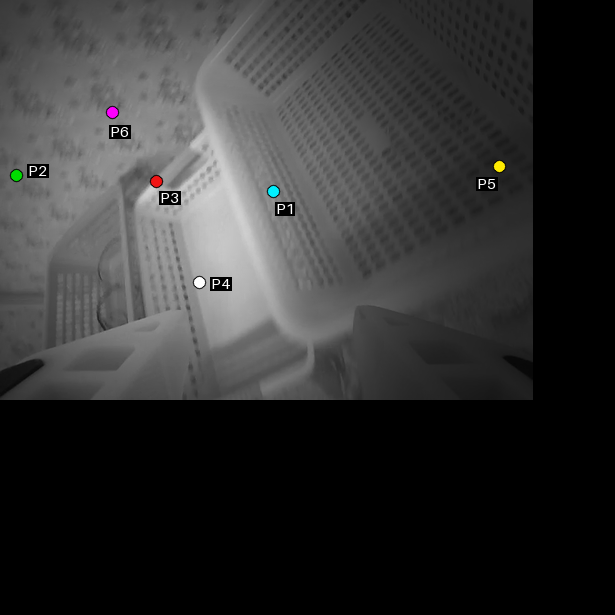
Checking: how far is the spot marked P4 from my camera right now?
469 mm.
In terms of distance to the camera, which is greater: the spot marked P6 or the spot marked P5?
The spot marked P6.
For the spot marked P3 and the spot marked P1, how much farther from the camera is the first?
107 mm.
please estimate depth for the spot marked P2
495 mm.
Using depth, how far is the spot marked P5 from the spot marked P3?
393 mm.
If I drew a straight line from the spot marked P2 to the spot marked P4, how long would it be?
329 mm.
